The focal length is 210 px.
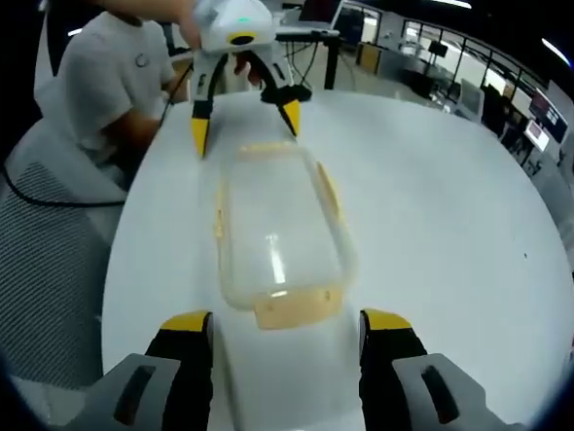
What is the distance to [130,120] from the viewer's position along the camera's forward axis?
361mm

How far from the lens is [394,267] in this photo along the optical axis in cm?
16.5

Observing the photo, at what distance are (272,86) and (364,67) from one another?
5.068 metres

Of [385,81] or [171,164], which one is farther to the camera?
[385,81]

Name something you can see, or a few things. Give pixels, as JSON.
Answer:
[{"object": "white shirt", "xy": [115, 73]}, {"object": "grey mesh chair", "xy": [38, 238]}]

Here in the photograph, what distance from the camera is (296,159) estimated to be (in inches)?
9.68

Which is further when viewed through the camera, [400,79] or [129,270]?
[400,79]

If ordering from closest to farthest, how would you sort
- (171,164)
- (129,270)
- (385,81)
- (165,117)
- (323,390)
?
(323,390)
(129,270)
(171,164)
(165,117)
(385,81)

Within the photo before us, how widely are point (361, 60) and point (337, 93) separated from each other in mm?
4841

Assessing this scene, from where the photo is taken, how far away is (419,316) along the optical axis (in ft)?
0.446

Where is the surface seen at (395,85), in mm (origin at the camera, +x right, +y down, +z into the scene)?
(2309, -2766, 3278)

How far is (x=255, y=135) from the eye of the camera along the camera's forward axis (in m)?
0.277

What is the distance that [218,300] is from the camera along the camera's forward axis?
14.3cm

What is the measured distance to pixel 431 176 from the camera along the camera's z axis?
9.85 inches

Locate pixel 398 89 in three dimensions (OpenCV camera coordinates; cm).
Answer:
(223.6, -253.1, 310.7)

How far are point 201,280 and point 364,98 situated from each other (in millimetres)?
499

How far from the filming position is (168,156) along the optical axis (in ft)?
0.811

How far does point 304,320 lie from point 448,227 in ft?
0.667
